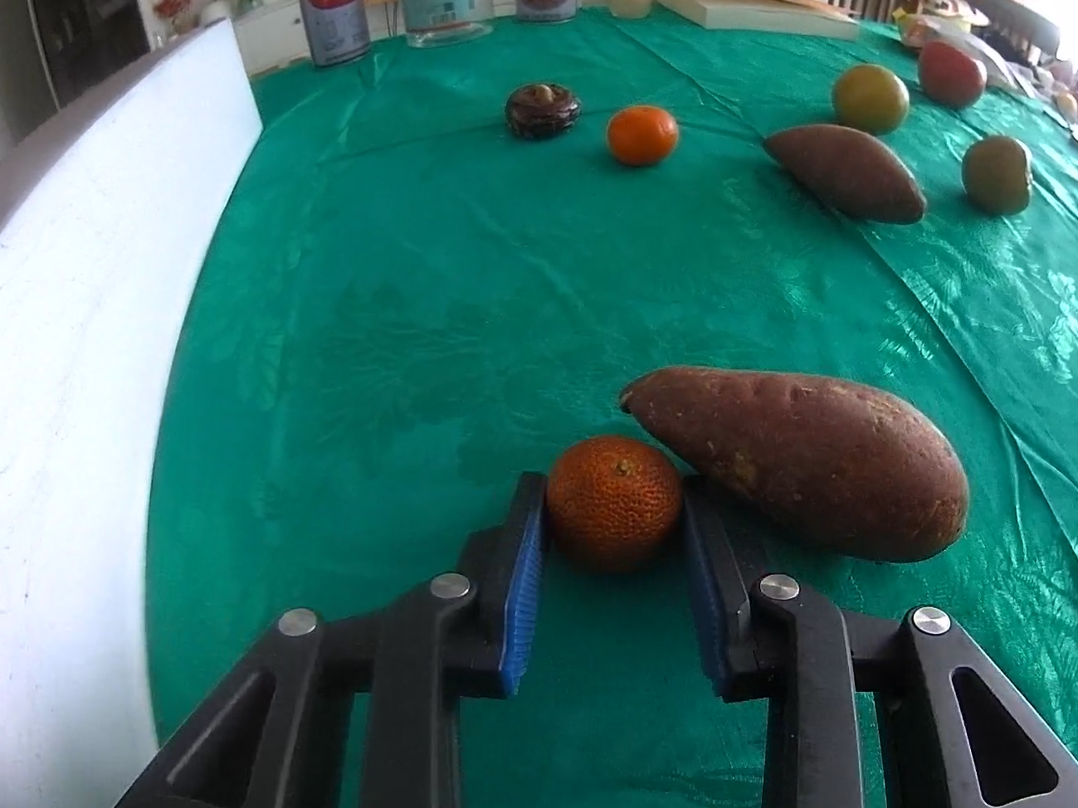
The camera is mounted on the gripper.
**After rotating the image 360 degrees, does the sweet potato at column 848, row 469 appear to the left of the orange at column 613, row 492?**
no

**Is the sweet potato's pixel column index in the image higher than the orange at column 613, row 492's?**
yes

